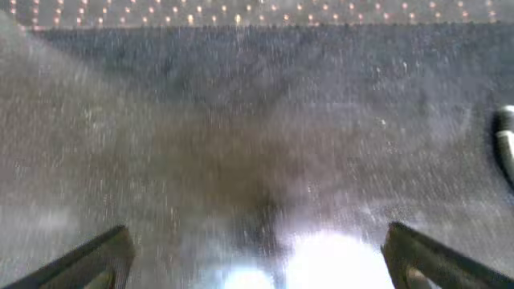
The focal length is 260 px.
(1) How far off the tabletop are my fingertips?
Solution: 15.5 cm
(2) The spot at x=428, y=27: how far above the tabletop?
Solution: 0.0 cm
